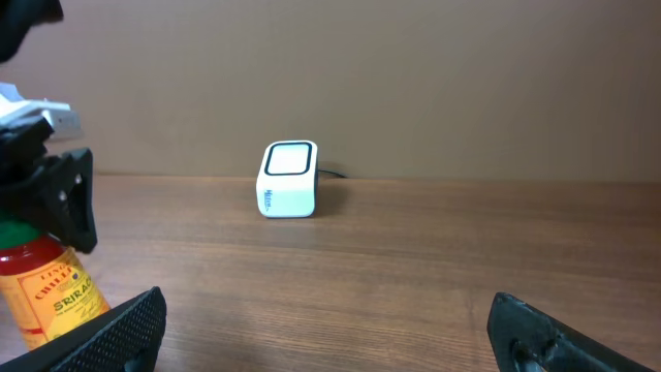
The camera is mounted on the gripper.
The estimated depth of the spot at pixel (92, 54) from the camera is 63.9 cm.
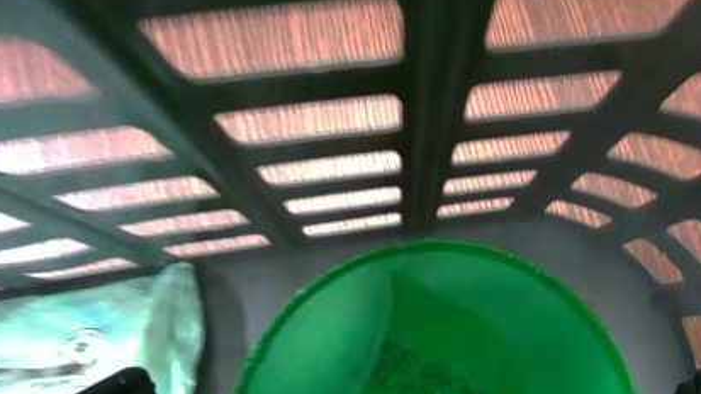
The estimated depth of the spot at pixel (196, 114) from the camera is 7.8 cm.
